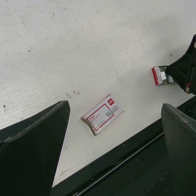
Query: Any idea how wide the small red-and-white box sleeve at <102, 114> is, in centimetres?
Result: 4.0 cm
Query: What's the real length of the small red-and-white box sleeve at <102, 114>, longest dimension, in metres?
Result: 0.063 m
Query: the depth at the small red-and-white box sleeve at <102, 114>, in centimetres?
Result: 33.8 cm
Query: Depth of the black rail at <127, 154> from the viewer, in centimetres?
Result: 35.5 cm
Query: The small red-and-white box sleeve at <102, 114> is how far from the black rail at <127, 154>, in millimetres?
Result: 88 mm
